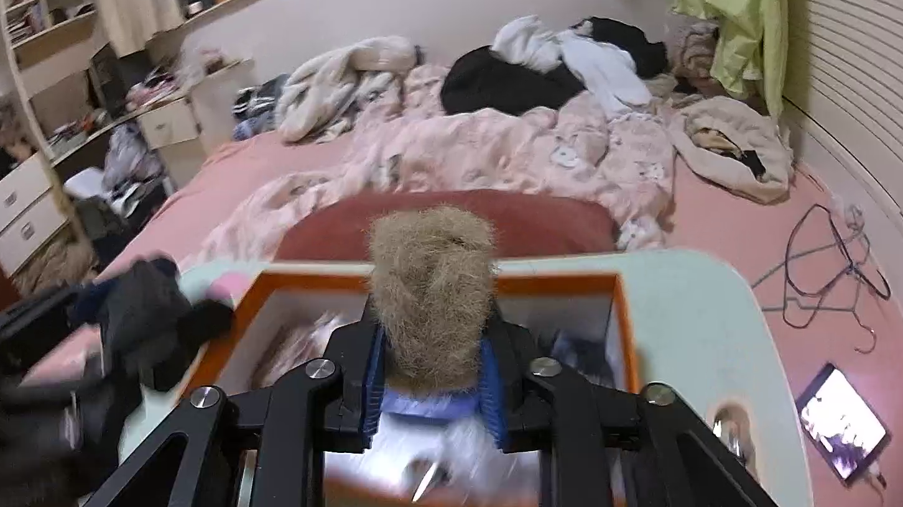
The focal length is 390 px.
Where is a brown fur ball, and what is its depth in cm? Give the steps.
Location: (433, 279)
Edges: (372, 298), (491, 298)
Span in pixels = 491 - 372 = 119 px
Real span ≈ 3.2 cm
Depth = focal length · real span / span in pixels = 390 · 3.2 / 119 = 10.5 cm
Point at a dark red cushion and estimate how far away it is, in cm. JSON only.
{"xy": [530, 223], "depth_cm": 34.7}
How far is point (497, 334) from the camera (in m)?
0.09
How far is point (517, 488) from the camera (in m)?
0.15
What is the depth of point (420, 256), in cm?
10.4
